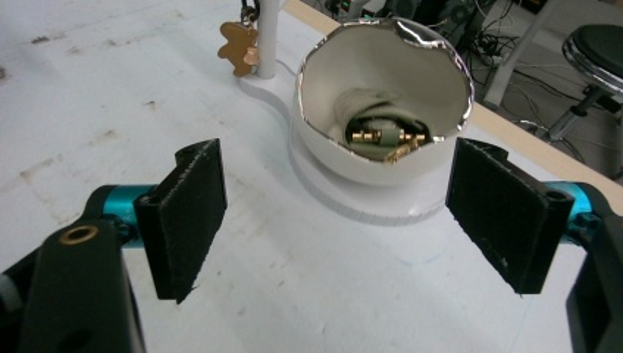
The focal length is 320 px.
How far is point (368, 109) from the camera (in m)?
0.24
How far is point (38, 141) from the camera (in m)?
0.27
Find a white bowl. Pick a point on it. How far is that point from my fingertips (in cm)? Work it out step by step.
Where the fingertips would meet: pixel (336, 194), depth ≈ 11.2 cm
White bowl: pixel (385, 55), depth ≈ 24.8 cm
Ahead = object depth − fingertip depth = 24.8 − 11.2 = 13.6 cm
Right of the fingertips ≈ 4.9 cm
Down from the fingertips ≈ -10.1 cm
Total distance = √(ahead² + right² + down²) = √(13.6² + 4.9² + (-10.1)²) = 17.6 cm
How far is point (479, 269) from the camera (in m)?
0.25
